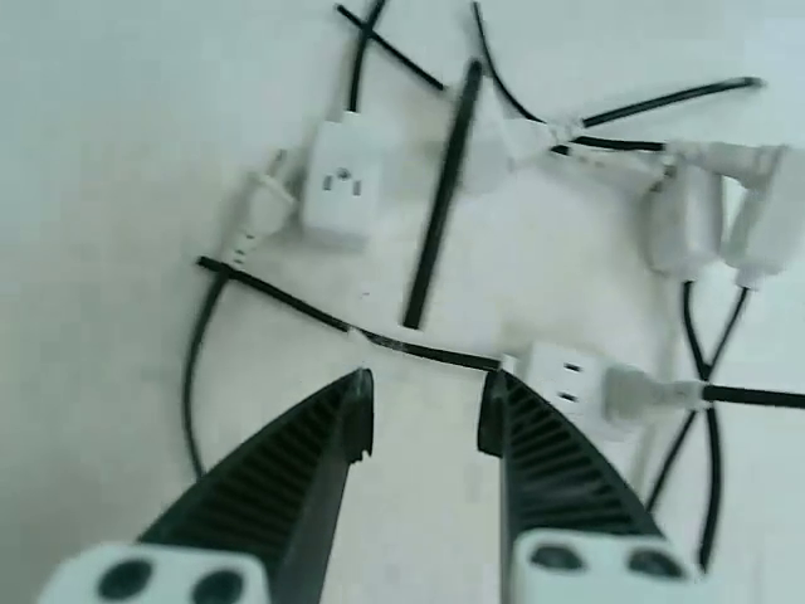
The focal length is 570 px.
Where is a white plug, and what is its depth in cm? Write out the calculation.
Location: (686, 201)
Opposite edges: (682, 280), (686, 164)
Span in the image = sqrt((686 - 682)^2 + (280 - 164)^2) = 116 px
True span ≈ 5.0 cm
Depth = focal length * true span / span in the image = 570 * 5.0 / 116 = 24.6 cm
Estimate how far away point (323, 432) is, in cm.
10.7
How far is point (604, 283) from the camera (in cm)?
25.2
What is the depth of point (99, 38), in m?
0.24
